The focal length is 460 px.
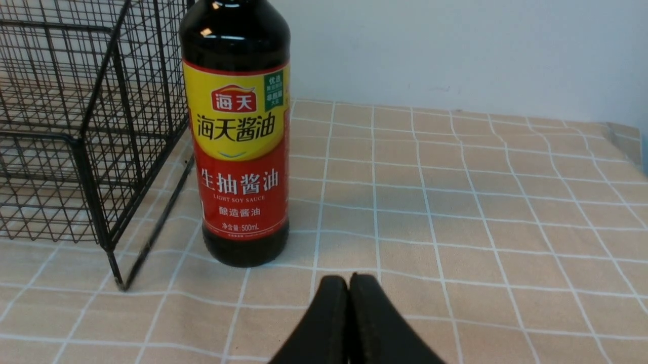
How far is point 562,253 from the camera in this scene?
15.69 inches

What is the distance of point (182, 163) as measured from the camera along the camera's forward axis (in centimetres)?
46.1

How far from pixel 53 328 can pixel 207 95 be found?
18.6cm

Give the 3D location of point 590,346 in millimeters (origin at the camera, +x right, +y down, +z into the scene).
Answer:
(50, 30, 86)

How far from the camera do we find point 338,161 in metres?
0.487

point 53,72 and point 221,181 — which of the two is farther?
point 53,72

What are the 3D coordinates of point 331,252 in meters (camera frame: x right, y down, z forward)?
(0.006, 0.054, 0.378)

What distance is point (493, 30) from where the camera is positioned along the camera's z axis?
0.529 m

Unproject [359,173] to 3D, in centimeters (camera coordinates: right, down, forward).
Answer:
(3.6, -1.4, 47.1)

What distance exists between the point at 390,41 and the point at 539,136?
0.213 metres

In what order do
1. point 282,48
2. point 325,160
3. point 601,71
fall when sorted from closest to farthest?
point 282,48 < point 325,160 < point 601,71

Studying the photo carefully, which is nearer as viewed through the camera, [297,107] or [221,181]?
[221,181]

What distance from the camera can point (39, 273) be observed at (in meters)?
0.338

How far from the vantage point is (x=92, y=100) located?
0.256m

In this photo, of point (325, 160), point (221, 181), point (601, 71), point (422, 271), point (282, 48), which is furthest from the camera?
point (601, 71)

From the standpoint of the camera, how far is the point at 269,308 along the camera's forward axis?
1.079 feet

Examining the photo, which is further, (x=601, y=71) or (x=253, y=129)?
(x=601, y=71)

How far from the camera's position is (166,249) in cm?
36.6

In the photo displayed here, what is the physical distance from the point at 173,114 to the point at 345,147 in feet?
0.601

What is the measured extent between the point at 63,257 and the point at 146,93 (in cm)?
27.9

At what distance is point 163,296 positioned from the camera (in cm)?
33.0

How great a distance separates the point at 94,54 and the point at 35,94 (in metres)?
0.085

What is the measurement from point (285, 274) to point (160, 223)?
0.120 metres
